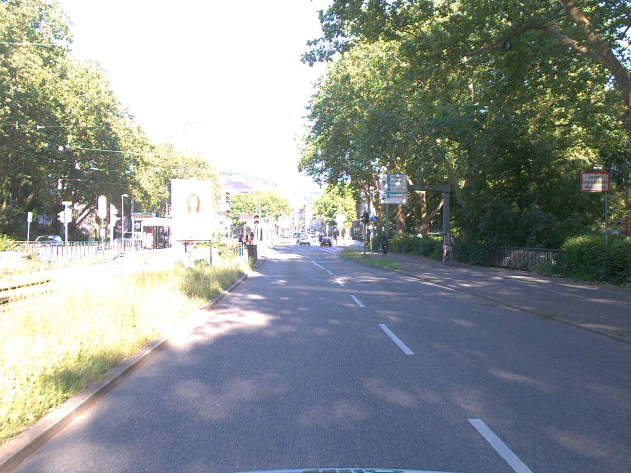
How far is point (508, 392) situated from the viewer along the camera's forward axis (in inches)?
254

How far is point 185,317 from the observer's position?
36.8 feet

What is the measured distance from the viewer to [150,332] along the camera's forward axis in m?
9.13

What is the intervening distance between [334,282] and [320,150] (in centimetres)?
3944

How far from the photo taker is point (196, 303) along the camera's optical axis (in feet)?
41.8

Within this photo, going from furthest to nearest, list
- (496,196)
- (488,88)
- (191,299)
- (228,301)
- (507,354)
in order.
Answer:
(496,196) → (488,88) → (228,301) → (191,299) → (507,354)

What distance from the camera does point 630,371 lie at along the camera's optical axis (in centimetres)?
777

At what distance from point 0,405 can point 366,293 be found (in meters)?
13.1

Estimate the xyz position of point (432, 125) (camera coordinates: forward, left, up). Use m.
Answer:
(28.10, -5.18, 4.70)

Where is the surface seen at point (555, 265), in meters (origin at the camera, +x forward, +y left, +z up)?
(23.37, -8.83, -1.03)

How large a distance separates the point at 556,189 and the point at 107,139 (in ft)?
148

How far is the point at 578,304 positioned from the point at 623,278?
5902 millimetres

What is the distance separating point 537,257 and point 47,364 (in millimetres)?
23073

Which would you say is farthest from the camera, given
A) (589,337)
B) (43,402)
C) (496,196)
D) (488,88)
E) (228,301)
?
(496,196)

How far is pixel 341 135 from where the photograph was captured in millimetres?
54852

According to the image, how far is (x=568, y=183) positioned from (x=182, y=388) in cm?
3026

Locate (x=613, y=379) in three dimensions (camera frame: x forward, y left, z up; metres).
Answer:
(7.16, -3.35, -1.54)

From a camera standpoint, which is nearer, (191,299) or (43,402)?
(43,402)

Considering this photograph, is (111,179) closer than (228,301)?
No

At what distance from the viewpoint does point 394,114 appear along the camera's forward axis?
102 feet

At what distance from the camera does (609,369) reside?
7.80 metres

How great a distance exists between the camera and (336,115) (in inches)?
1821

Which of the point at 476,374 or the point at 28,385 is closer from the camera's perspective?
the point at 28,385
